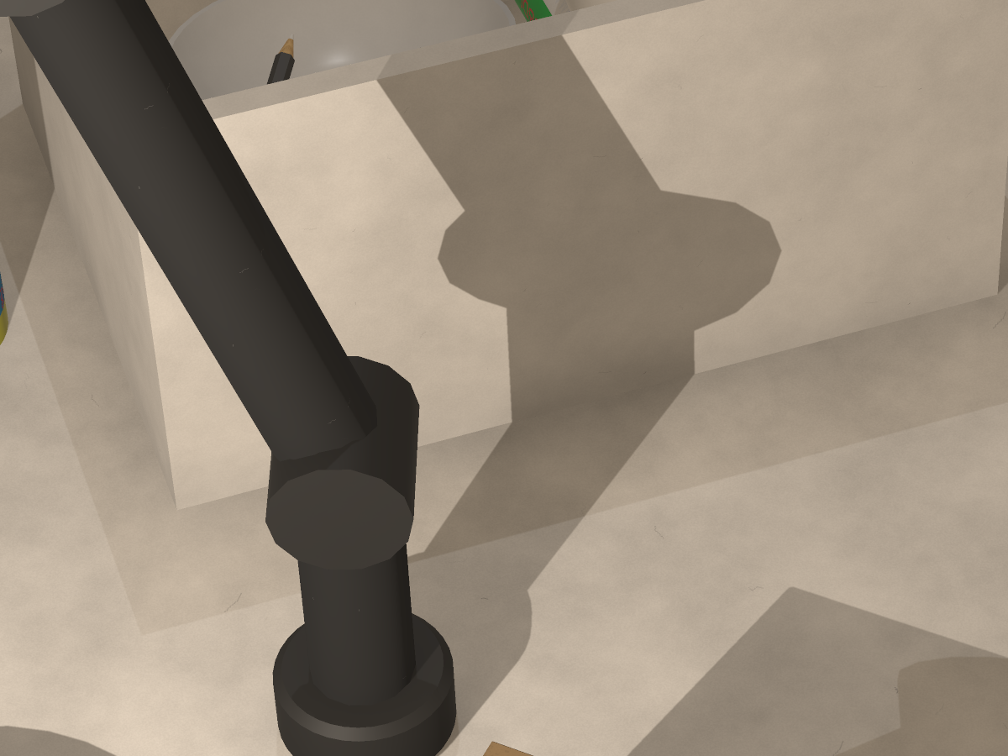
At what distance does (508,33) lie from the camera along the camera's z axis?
1612 millimetres

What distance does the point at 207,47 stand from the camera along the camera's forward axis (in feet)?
6.07

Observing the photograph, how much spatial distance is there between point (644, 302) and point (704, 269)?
0.03 m

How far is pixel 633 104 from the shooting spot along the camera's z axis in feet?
5.41

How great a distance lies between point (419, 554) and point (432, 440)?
69 millimetres

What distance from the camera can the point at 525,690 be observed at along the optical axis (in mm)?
1643

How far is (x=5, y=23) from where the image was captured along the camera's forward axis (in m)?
1.98

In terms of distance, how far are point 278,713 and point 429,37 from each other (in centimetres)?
40.3

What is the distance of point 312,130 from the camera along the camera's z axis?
1601 mm

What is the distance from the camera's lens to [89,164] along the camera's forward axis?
5.631ft

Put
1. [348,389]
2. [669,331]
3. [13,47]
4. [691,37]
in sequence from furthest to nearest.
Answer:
1. [13,47]
2. [669,331]
3. [691,37]
4. [348,389]

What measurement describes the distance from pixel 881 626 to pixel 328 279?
283mm

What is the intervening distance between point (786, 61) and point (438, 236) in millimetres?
168

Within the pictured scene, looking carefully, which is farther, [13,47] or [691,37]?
[13,47]

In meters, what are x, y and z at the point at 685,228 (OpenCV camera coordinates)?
(0.081, -0.067, 1.711)

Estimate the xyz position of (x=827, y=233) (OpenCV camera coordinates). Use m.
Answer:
(0.147, -0.066, 1.742)

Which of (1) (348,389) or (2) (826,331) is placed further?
(2) (826,331)

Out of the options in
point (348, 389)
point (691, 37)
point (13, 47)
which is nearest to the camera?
point (348, 389)

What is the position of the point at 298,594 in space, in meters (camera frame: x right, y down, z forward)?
(-0.090, 0.095, 1.687)

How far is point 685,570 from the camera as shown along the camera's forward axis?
1.69m

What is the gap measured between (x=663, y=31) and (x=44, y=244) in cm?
37.8

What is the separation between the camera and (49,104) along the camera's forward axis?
1.81 meters
